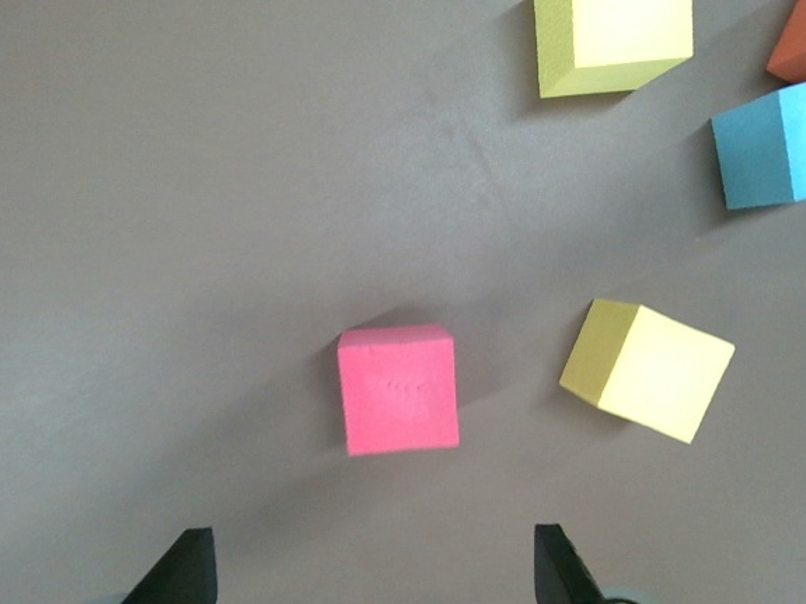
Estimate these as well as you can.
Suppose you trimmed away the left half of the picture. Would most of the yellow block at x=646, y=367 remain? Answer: yes
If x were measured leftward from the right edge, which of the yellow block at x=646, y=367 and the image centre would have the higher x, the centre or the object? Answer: the centre
